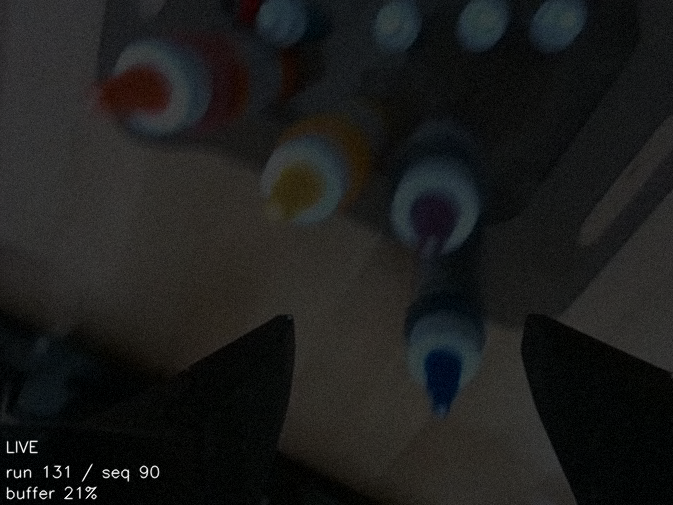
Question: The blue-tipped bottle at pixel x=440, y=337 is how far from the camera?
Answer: 17.1 cm.

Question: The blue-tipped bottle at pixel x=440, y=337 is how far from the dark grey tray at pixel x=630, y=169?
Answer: 14.0 cm.

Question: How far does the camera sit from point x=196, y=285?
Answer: 30.1 cm.

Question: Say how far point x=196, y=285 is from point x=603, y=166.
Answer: 24.8 cm.

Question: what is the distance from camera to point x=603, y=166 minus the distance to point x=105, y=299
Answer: -9.8 cm.

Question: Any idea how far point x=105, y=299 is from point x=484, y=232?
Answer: 25.7 cm.

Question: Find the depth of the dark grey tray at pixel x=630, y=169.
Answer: 22.1 cm.

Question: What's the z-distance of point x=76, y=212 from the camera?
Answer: 29.3 cm.

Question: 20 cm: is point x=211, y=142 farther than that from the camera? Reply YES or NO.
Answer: YES.

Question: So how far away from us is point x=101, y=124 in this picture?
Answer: 26.4 cm.

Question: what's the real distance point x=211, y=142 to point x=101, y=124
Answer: 6.6 cm.

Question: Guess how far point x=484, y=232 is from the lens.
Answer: 24.9 cm.

